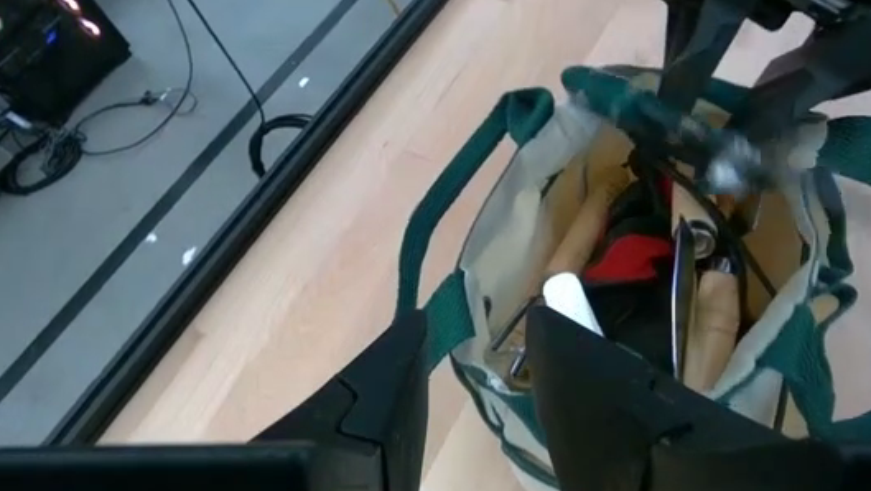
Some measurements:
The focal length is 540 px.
- pointing line of jaws within 3 cm of the wooden handle at 580,241
Answer yes or no.
= No.
- Tell me whether the jaws would still fall short of the wooden handle at 580,241 once pushed 20 cm along their axis. Answer yes or no.
= No.
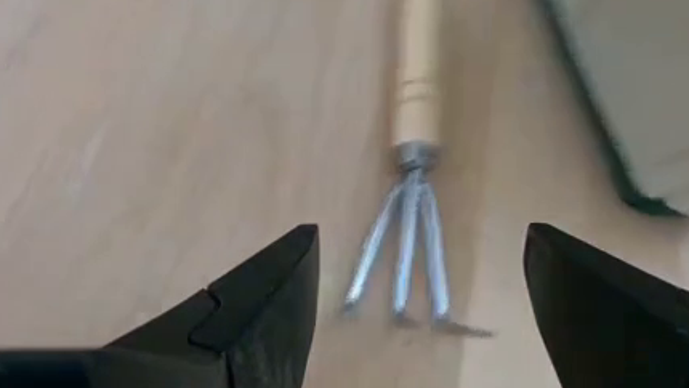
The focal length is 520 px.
- pointing line of jaws within 2 cm of the wooden-handled hand fork at 412,105
Answer yes or no.
= Yes.
- Tell me whether the jaws would still fall short of the wooden-handled hand fork at 412,105 once pushed 18 cm along their axis. Answer yes or no.
= No.
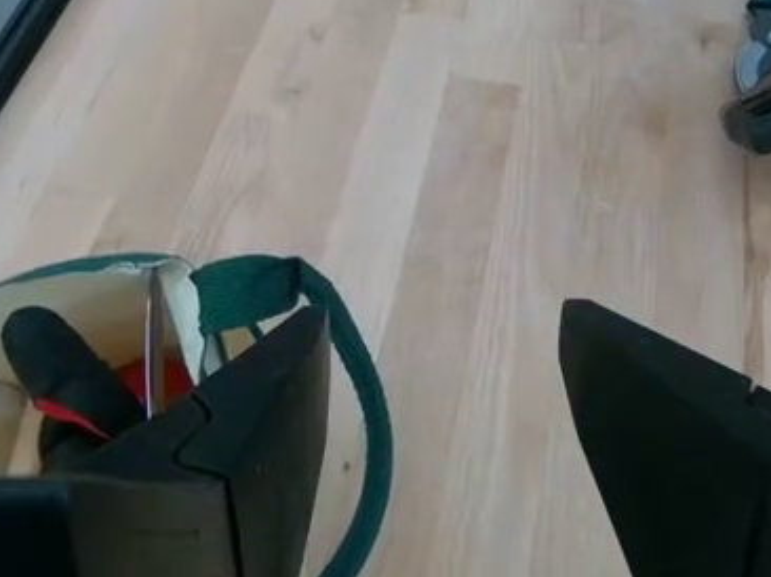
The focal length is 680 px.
- Tell me whether the jaws would still fall short of the black handle at 60,373 once pushed 5 cm along their axis. Answer yes or no.
= Yes.
